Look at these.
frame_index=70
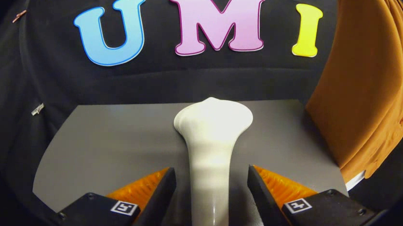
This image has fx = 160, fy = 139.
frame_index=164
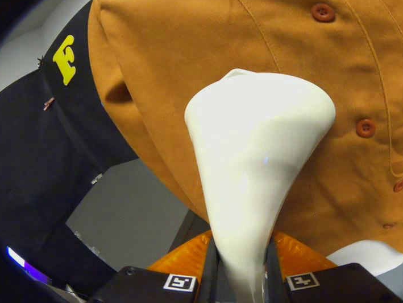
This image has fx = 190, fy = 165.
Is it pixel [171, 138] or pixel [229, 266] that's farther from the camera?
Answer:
As for pixel [171, 138] and pixel [229, 266], the farther away is pixel [171, 138].
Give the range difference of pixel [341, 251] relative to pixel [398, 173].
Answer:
From the camera, pixel [341, 251] is more distant than pixel [398, 173] by 7.2 centimetres.
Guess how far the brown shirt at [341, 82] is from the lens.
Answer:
From where the picture was taken, the brown shirt at [341, 82] is about 8.9 centimetres away.
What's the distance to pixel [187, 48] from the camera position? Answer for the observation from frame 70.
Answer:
The z-distance from the camera to pixel [187, 48] is 54.5 centimetres.
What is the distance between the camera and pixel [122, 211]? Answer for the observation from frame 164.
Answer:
Pixel [122, 211] has a depth from the camera of 35.0 centimetres.
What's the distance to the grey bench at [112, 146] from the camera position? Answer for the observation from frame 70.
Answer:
Relative to the camera, the grey bench at [112, 146] sits at a depth of 22.9 centimetres.
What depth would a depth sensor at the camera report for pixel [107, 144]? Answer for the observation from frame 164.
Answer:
From where the picture was taken, pixel [107, 144] is about 110.0 centimetres away.
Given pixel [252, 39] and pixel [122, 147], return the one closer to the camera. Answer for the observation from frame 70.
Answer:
Between pixel [252, 39] and pixel [122, 147], the lens is nearest to pixel [122, 147].
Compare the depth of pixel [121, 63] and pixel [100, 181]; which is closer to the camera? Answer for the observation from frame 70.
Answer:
Between pixel [121, 63] and pixel [100, 181], the lens is nearest to pixel [100, 181].
